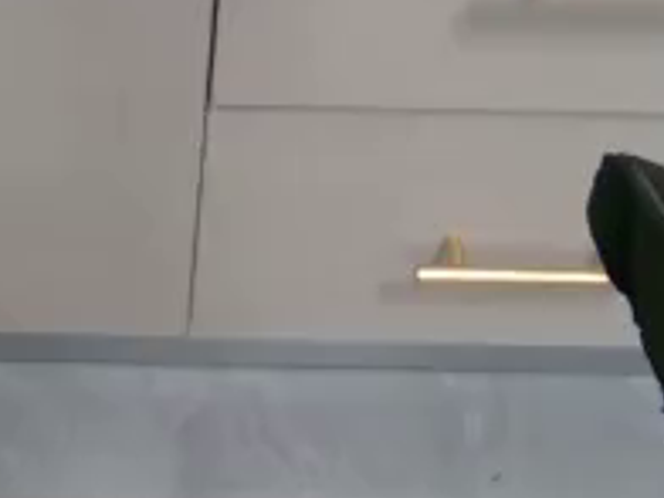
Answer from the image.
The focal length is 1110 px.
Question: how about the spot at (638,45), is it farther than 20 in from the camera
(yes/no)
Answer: yes

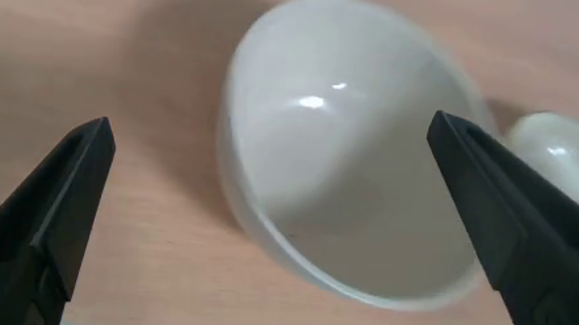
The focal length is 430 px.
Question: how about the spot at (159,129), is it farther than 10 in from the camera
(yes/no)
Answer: no

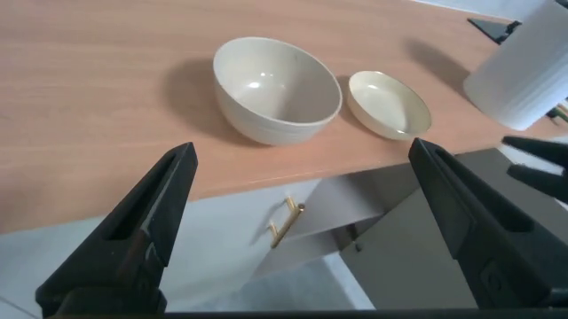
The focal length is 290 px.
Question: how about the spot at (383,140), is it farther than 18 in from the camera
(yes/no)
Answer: no

